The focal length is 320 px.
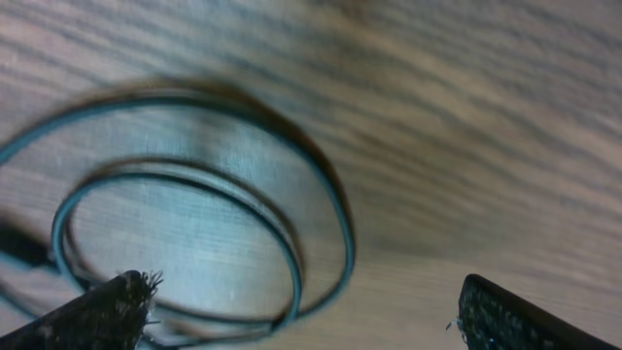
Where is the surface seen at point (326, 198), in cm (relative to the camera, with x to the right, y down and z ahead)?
(0.7, 1.0, 12.4)

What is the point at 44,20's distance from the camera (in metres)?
0.09

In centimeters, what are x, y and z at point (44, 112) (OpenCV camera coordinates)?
(-8.6, -2.0, 10.1)

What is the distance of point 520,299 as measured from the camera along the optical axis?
0.07m

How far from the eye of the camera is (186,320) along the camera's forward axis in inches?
7.10

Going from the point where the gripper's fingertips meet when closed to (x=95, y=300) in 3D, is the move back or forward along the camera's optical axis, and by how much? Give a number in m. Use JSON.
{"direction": "back", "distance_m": 0.023}

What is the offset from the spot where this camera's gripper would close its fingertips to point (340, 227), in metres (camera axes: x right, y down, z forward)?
(0.014, -0.012, 0.038)

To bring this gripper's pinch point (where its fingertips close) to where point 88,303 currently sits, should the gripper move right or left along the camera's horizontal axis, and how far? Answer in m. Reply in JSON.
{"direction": "left", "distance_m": 0.049}

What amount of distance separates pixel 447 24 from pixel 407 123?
1.21 inches

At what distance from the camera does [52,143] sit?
4.27 inches

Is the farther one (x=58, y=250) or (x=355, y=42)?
(x=58, y=250)

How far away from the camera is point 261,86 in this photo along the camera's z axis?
96mm

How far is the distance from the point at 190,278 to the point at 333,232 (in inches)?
3.04

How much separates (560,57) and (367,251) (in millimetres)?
98

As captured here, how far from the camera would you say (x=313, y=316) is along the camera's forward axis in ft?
0.58

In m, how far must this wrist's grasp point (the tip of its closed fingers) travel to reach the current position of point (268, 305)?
0.09

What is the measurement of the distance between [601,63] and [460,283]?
110 mm

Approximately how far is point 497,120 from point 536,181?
0.04 meters

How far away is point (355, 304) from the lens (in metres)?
0.17

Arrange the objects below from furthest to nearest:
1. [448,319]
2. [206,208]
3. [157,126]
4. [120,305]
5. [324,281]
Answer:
[448,319], [324,281], [206,208], [157,126], [120,305]

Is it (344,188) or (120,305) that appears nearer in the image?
(120,305)

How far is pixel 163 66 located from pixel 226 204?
56 millimetres

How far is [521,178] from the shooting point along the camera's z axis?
0.385 ft

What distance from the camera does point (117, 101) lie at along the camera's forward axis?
9.9 centimetres

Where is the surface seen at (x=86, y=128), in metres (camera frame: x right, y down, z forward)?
(-0.074, -0.015, 0.105)

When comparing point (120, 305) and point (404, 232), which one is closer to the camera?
point (120, 305)

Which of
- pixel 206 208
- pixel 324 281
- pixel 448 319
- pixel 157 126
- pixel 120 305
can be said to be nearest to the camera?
pixel 120 305
